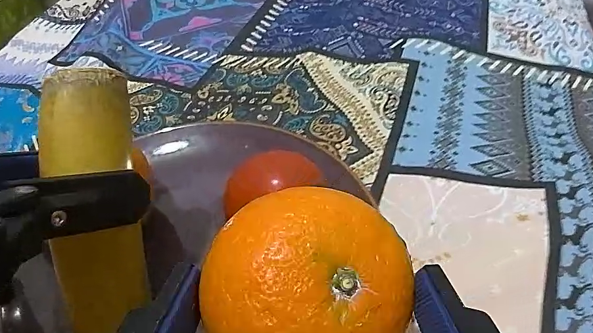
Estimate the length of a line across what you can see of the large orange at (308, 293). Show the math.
Real size ≈ 5.9 cm
Endpoints: (199, 293), (413, 293)
Size in the image = 413 - 199 = 214 px
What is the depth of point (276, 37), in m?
0.344
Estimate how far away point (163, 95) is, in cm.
30.5
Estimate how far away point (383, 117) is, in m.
0.259
